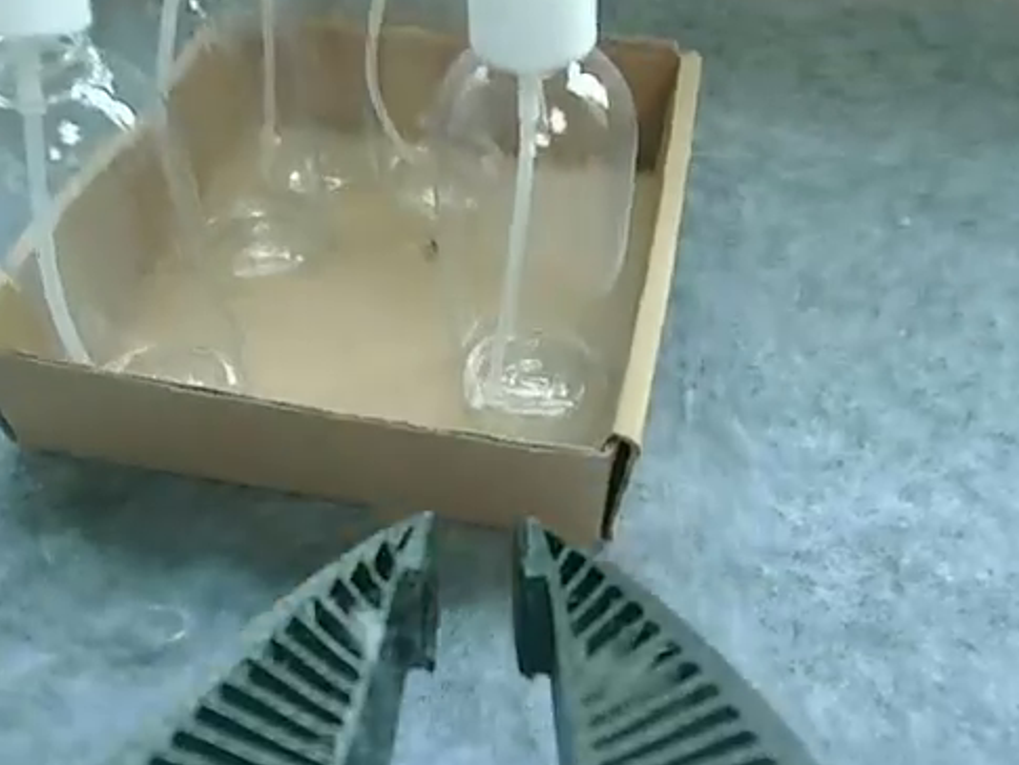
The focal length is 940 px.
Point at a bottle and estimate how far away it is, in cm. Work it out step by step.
Pixel: (534, 133)
Edge pixels: (430, 133), (635, 147)
Size in the image = √((635 − 430)² + (147 − 133)²) = 205 px
True size ≈ 4.3 cm
Depth = focal length × true size ÷ size in the image = 940 × 4.3 ÷ 205 = 19.7 cm
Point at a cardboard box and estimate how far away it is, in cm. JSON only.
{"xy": [370, 448], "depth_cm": 19.9}
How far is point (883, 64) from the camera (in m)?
0.360
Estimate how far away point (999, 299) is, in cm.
27.3
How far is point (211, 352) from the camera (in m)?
0.253
